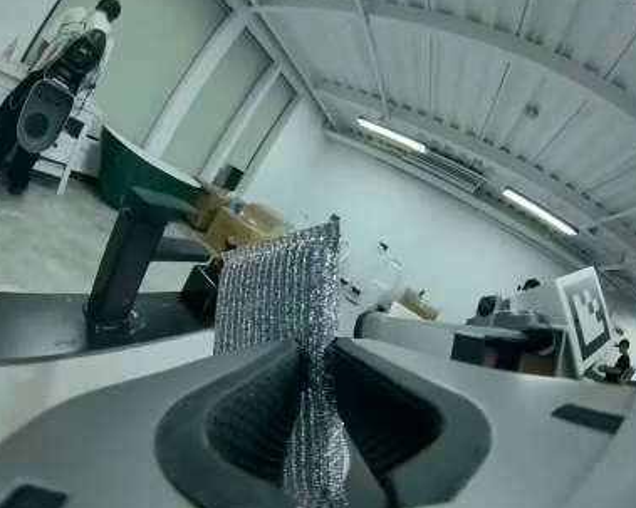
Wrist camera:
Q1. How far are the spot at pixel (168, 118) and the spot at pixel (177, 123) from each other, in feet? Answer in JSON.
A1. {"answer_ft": 0.4}

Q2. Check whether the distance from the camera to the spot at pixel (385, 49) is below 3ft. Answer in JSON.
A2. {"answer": false}

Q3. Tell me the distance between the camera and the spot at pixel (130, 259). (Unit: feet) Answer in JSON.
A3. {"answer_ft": 0.8}

